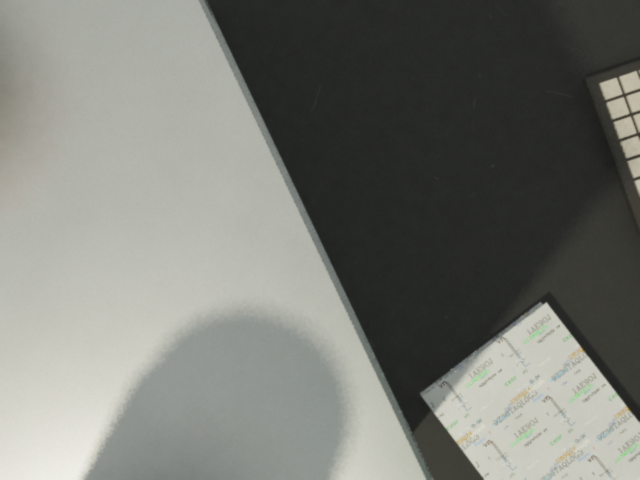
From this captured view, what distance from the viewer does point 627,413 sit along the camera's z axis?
72.5 centimetres

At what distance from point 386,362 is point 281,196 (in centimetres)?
49.7

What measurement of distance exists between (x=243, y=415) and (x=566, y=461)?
527 mm

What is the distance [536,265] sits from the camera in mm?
757

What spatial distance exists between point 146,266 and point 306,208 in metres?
0.488

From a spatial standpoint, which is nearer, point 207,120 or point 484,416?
point 207,120

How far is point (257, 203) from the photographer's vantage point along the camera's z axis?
0.925 feet

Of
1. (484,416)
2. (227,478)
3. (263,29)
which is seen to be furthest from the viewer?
(263,29)

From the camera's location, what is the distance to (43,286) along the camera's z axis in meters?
0.283

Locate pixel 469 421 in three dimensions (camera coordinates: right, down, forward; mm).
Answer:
(134, 162, 729)

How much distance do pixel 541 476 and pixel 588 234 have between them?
0.735 ft

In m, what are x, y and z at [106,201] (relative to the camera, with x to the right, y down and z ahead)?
(-0.074, -0.013, 0.284)

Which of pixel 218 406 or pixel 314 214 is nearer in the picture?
pixel 218 406

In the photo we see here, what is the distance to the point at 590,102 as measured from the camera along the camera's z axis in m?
0.759

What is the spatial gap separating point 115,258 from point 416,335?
0.507 meters

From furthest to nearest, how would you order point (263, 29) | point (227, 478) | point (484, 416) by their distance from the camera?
point (263, 29)
point (484, 416)
point (227, 478)

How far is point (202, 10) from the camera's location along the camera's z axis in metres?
0.286

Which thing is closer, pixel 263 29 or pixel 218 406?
pixel 218 406

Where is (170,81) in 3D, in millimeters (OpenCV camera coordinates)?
(-52, -55, 285)

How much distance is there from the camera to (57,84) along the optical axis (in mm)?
286

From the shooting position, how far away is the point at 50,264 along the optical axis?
28.3 centimetres

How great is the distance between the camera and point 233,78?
0.285 metres

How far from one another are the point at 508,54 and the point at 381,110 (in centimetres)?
13.1
